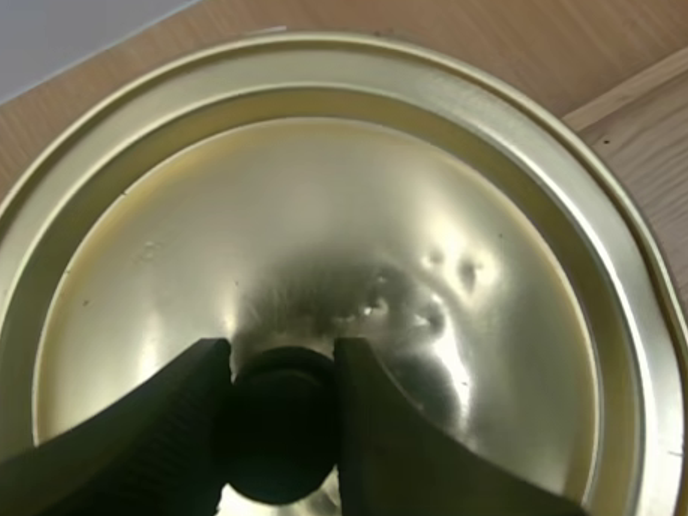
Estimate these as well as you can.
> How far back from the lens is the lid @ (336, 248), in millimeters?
roughly 141 mm
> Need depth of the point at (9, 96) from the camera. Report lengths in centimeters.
roughly 26.4 cm
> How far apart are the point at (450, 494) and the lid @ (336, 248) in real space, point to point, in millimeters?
roughly 85 mm
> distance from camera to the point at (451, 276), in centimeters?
roughly 13.8 cm
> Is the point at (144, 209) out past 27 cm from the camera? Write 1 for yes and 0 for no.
0
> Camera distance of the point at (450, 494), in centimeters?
roughly 6.1 cm
